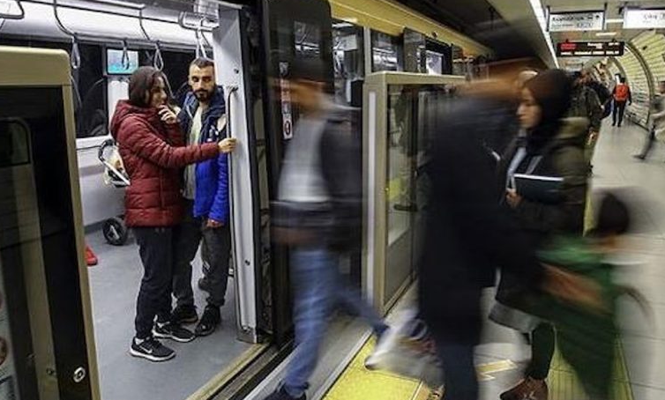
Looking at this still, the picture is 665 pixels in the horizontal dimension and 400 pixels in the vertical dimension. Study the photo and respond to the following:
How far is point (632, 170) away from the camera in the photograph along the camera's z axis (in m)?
9.14

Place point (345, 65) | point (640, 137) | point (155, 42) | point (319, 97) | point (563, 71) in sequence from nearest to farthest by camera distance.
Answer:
point (563, 71)
point (319, 97)
point (345, 65)
point (155, 42)
point (640, 137)

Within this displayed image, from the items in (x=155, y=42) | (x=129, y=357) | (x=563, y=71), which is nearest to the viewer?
(x=563, y=71)

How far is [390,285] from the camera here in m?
3.78

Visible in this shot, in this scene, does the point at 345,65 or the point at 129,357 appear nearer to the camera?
the point at 129,357

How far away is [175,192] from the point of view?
112 inches

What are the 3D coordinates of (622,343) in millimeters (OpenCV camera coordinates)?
(1308, 647, 2569)

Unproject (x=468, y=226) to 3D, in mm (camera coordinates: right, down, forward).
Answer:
(391, 77, 1631)

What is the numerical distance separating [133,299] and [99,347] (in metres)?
0.75

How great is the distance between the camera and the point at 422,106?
4105 millimetres

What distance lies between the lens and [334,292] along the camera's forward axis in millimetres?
2367

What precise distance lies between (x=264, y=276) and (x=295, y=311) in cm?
30

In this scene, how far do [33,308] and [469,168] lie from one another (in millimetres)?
1127

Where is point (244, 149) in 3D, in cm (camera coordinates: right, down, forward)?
(-43, -25, 278)

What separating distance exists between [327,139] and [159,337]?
168 centimetres

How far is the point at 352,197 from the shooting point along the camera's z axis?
7.78 ft

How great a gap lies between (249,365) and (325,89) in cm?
146

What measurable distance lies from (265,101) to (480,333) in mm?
1498

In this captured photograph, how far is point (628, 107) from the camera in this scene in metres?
23.1

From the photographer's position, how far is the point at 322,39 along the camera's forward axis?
3109mm

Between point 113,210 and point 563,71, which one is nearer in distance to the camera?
point 563,71

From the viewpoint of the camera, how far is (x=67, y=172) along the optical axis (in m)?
1.19

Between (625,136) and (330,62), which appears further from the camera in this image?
(625,136)
